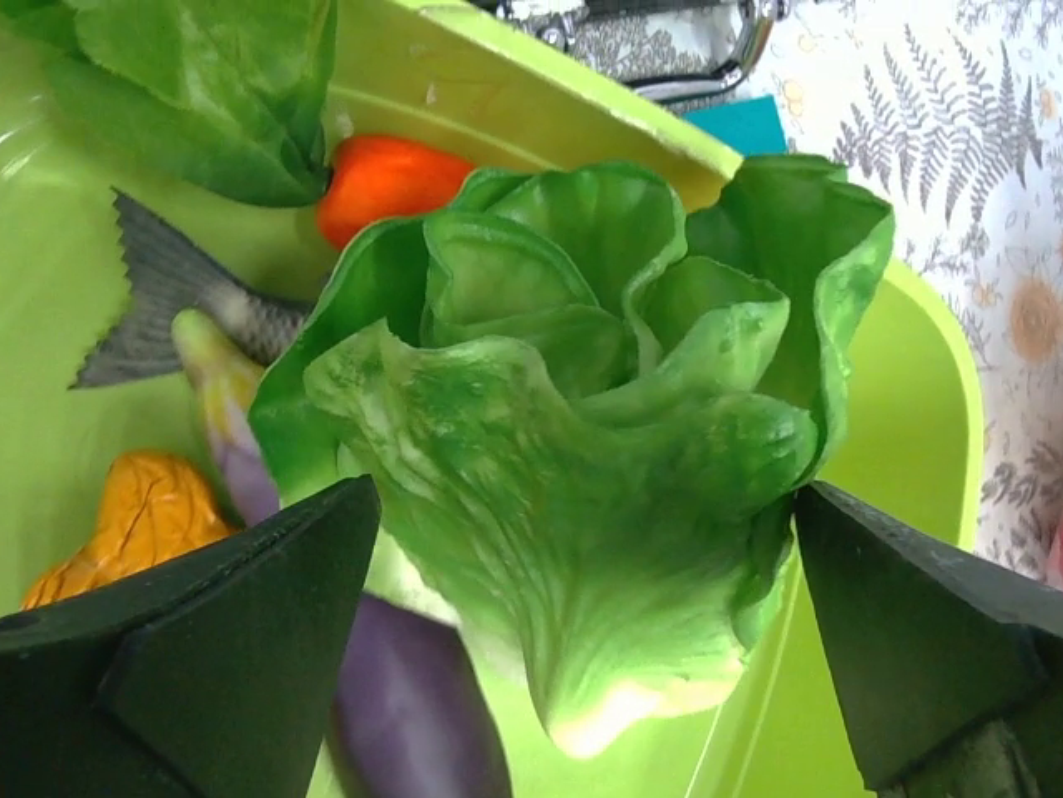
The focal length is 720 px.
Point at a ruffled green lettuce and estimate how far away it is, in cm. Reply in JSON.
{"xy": [567, 361], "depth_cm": 13.6}
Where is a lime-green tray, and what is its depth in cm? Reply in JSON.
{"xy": [5, 283], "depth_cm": 19.4}
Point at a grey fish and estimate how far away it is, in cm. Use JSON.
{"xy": [181, 281], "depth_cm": 20.9}
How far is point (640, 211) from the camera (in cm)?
15.0
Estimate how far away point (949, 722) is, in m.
0.086
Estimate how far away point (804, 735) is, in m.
0.279
